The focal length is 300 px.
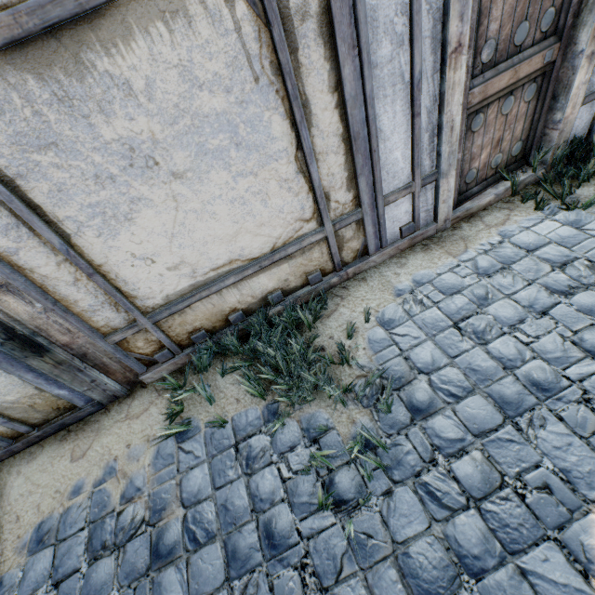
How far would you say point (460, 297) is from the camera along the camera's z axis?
2596mm

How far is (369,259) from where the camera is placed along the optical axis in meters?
3.04

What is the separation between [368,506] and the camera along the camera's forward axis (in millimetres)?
1825

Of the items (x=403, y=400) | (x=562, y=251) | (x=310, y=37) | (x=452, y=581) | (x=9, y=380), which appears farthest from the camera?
(x=562, y=251)

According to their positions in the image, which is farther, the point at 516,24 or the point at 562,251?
the point at 562,251

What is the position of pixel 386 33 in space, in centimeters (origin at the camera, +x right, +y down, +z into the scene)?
(57, -169, 190)

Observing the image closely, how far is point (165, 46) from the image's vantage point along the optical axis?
1.57m

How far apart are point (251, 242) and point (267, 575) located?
7.31 ft

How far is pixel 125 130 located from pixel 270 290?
1637mm

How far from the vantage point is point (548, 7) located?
7.54ft

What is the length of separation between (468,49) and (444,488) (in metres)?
2.98

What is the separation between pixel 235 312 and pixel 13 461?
2.54 meters

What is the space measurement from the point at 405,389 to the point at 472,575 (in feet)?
3.35

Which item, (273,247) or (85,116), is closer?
(85,116)

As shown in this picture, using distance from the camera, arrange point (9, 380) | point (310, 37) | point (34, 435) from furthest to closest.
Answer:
point (34, 435)
point (9, 380)
point (310, 37)

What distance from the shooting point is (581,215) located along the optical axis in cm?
280

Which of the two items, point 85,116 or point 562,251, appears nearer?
point 85,116

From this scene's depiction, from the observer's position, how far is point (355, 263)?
9.98 feet

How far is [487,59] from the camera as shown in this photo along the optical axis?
232cm

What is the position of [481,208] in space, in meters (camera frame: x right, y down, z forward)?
(1.97, -0.95, 3.20)

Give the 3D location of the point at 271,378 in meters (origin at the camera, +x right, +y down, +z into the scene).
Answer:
(-0.22, 0.66, 2.42)

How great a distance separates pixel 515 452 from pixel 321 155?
234 centimetres

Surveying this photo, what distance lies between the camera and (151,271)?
7.56ft
